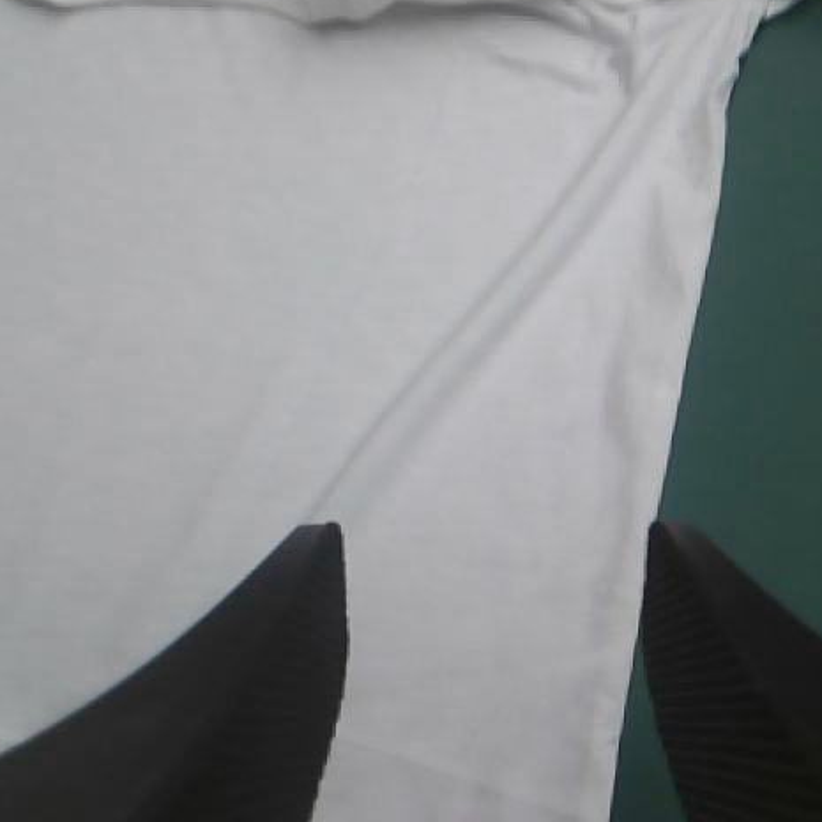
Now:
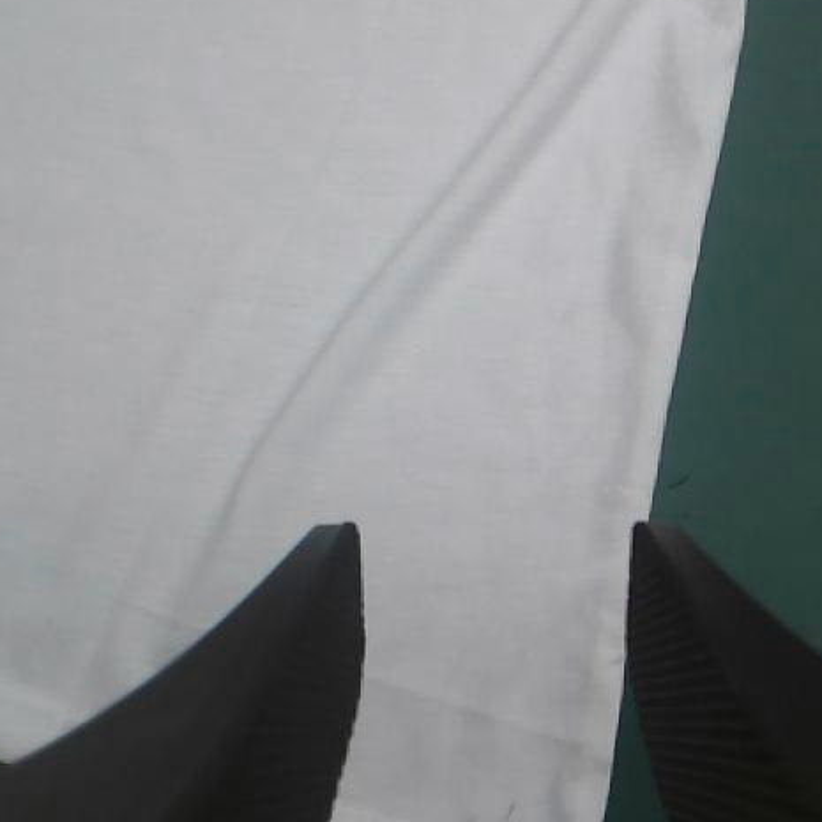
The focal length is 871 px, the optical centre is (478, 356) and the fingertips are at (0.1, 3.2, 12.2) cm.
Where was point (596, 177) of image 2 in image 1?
[594, 314]
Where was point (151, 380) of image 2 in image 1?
[197, 480]
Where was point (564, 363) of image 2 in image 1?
[565, 472]
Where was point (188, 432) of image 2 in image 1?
[230, 527]
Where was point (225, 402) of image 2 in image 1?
[264, 501]
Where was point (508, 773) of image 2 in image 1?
out of view
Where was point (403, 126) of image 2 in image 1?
[429, 266]
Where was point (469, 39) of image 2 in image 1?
[486, 195]
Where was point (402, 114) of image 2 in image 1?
[427, 256]
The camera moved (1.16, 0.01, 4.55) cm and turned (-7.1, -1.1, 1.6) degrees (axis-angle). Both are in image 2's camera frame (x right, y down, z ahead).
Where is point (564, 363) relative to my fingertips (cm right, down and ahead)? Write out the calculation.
Match in image 1: (565, 472)
Lens distortion: small, but the point shifts too little to triangulate reliably
Estimated depth ≈ 28.9 cm
Right of the camera = (x - centre x) × depth / focal length = (564 - 478) × 28.9 / 871 = 2.9 cm
Down from the camera = (y - centre y) × depth / focal length = (363 - 356) × 28.9 / 871 = 0.2 cm
From the fingertips = (right, down, depth) - fingertips = (2.9, 0.2, 28.9) - (0.1, 3.2, 12.2) = (2.8, -3.0, 16.7) cm
Would closing now pinch that exact spot? no
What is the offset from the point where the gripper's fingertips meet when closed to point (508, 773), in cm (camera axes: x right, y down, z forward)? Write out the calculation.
Match in image 1: out of view, so can't triangulate
Estimated depth ≈ 25.2 cm
Right of the camera ≈ 0.9 cm
Down from the camera ≈ 11.9 cm
From the fingertips = (right, down, depth) - fingertips = (0.9, 11.9, 25.2) - (0.1, 3.2, 12.2) = (0.8, 8.7, 13.0) cm
Would closing now pinch that exact spot? no
